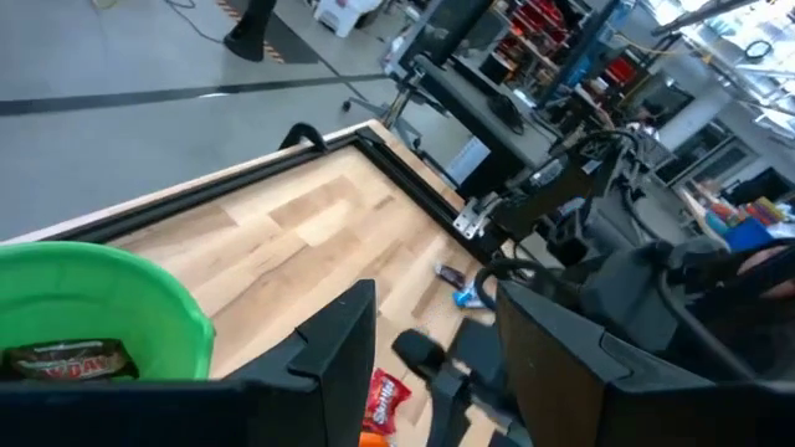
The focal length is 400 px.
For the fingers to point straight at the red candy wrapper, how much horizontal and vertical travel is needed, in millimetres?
24 to the left; 305 down
